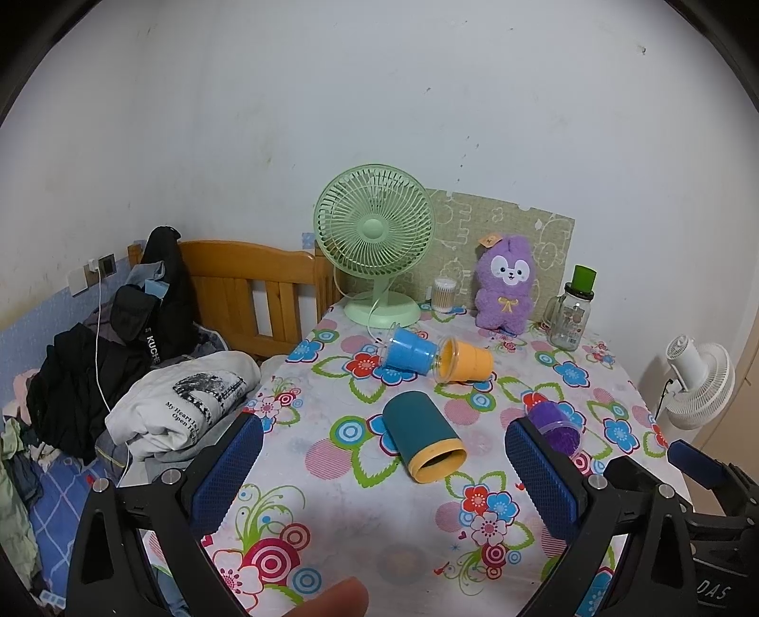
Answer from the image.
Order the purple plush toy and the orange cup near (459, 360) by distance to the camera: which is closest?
orange cup
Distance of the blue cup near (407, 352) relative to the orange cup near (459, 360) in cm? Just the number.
8.3
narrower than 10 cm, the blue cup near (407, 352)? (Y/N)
Y.
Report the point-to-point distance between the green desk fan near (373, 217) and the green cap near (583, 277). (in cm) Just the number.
44.5
